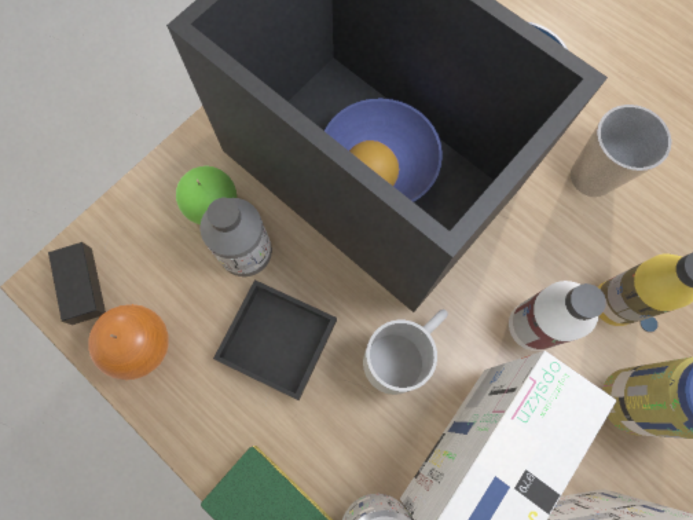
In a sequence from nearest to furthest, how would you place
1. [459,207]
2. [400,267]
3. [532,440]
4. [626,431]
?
1. [532,440]
2. [400,267]
3. [626,431]
4. [459,207]

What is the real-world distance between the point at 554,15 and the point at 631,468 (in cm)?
55.9

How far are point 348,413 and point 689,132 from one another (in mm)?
536

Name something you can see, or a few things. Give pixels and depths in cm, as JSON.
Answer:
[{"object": "sponge", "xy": [268, 516], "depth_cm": 51.8}, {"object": "bottle", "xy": [237, 235], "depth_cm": 51.7}, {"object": "box", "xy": [76, 284], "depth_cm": 58.0}]

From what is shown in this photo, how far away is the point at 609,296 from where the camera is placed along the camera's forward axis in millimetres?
568

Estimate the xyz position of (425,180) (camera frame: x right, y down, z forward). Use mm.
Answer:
(90, -90, 614)

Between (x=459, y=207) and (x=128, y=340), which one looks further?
(x=459, y=207)

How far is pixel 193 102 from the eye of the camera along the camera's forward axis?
156.4 centimetres

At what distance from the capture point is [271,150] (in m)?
0.507

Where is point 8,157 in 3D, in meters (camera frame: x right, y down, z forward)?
(-0.950, -0.288, 1.510)

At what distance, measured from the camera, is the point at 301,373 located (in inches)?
22.80

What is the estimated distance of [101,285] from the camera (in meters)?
0.607

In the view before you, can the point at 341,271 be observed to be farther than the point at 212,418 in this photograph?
Yes

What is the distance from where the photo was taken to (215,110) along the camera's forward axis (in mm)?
539

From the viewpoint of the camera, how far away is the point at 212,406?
1.875 feet

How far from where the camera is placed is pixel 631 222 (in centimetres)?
63.4

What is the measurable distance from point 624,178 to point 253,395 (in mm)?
456

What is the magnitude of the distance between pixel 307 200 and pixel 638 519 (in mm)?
398
